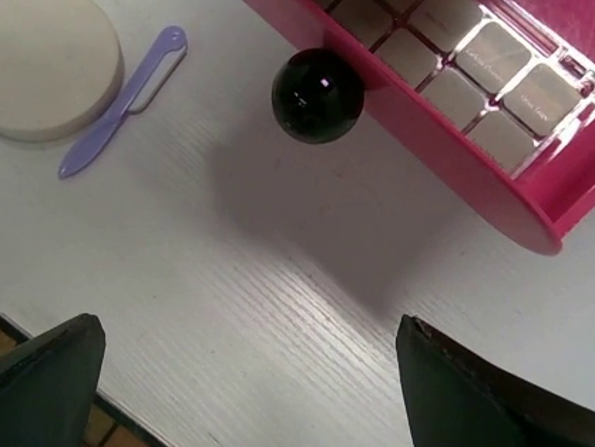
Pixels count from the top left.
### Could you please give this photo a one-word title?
Tabletop

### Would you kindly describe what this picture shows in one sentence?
Seen from above between two dark gripper fingers, a pale surface holds a shiny dark ball-shaped object beside a pink container with a grid of compartments, along with a slim purple tool and a round cream-coloured object.

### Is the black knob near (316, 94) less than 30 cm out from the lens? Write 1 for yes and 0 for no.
1

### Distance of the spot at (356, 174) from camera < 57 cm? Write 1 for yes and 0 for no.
1

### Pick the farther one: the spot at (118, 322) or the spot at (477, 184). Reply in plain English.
Given the spot at (118, 322) and the spot at (477, 184), the farther one from the lens is the spot at (118, 322).

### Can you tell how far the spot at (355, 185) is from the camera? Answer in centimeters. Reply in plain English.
By my estimate, the spot at (355, 185) is 30.2 cm from the camera.

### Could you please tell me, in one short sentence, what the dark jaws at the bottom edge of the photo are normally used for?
They are normally used for grasping and holding objects.

